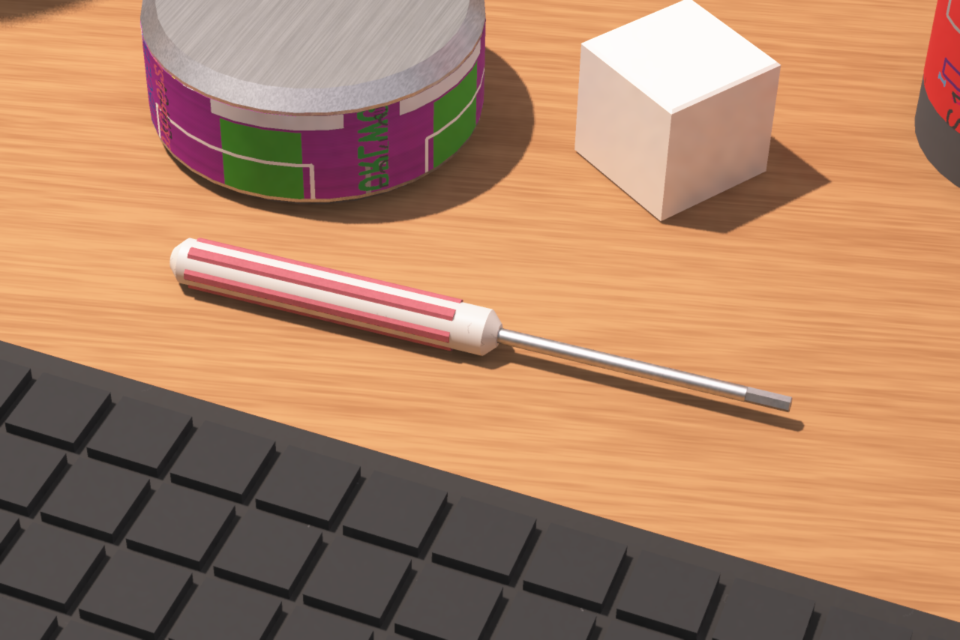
Compute the depth of the cube at <675, 108> in camera coordinates. (Unit: centimetres) A rough figure will do. Just the number.
=> 50
Compute the depth of the surface at <130, 344> in camera coordinates. (Unit: centimetres) A rough figure will do. Just the number.
=> 48
Compute the depth of the surface at <936, 43> in camera coordinates. (Unit: centimetres) A rough figure will do. Just the number.
=> 52
Compute the depth of the screwdriver at <403, 312> in camera coordinates. (Unit: centimetres) A rough figure will do. Just the number.
=> 48
Compute the depth of the can at <314, 91> in camera coordinates. (Unit: centimetres) A rough figure will do. Just the number.
=> 50
